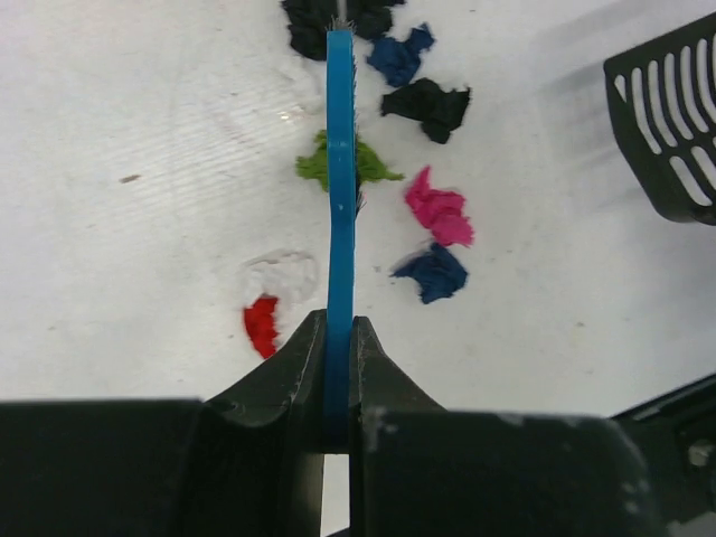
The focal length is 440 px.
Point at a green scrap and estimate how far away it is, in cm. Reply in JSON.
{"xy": [311, 167], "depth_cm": 29.4}
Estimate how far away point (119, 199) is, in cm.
29.8
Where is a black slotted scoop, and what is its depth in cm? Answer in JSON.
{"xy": [660, 81], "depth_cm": 25.1}
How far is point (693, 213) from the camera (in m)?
0.234
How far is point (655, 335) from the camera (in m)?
0.397
